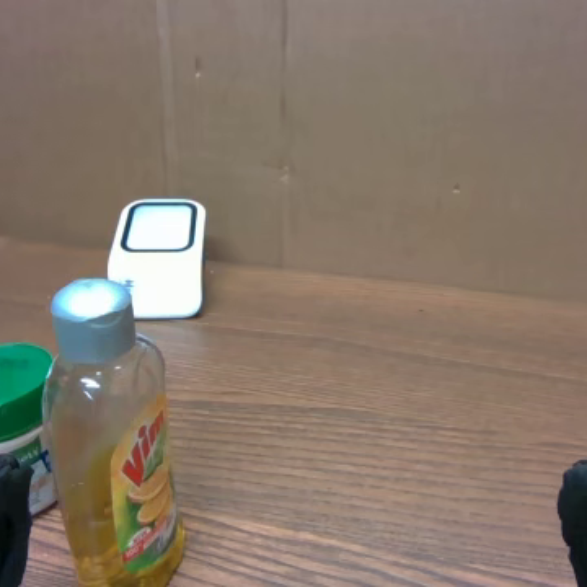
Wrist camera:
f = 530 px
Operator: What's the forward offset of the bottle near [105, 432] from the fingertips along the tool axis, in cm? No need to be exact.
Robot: 10cm
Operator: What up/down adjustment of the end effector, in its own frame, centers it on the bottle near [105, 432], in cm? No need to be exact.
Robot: Down by 7cm
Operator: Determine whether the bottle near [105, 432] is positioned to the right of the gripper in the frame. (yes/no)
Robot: No
